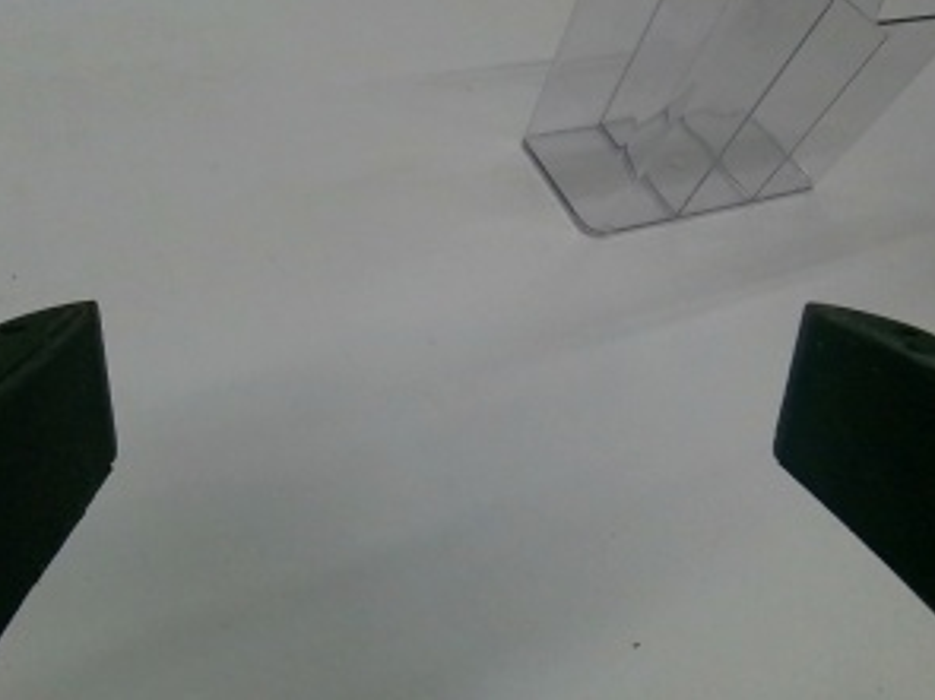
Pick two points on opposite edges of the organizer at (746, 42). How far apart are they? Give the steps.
Actual size ≈ 13.3 cm
Edges: (546, 87), (904, 87)
Apparent size = 904 - 546 = 358 px
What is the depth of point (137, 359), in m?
0.204
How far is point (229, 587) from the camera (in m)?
0.172
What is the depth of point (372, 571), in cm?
18.0
